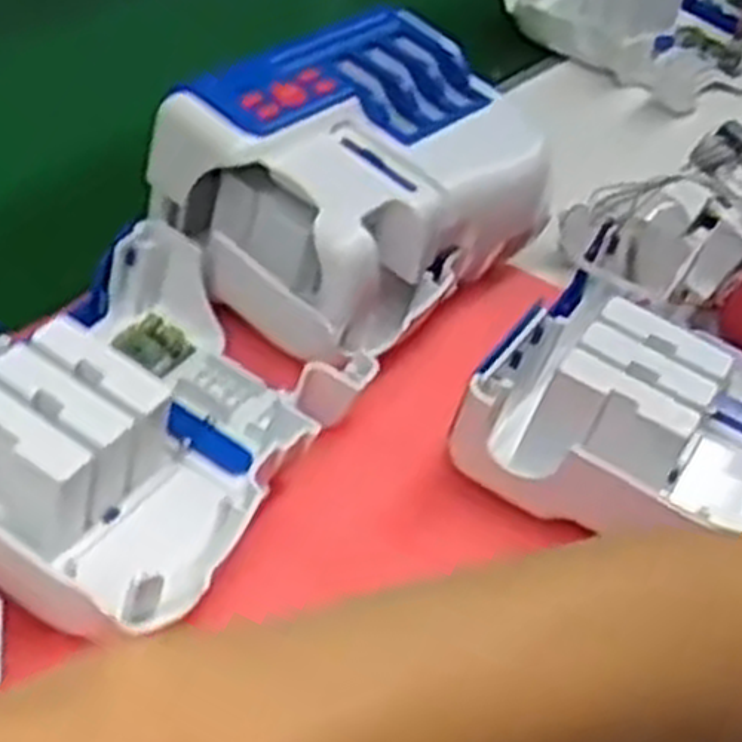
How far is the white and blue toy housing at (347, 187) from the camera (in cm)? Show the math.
Edge pixels: (211, 301), (496, 89)
True size ≈ 18.0 cm
Apparent size = sqrt((496 - 211)^2 + (301 - 89)^2) = 355 px
Focal length ≈ 1160 px
Distance from the camera = focal length * true size / apparent size = 1160 * 18.0 / 355 = 58.8 cm
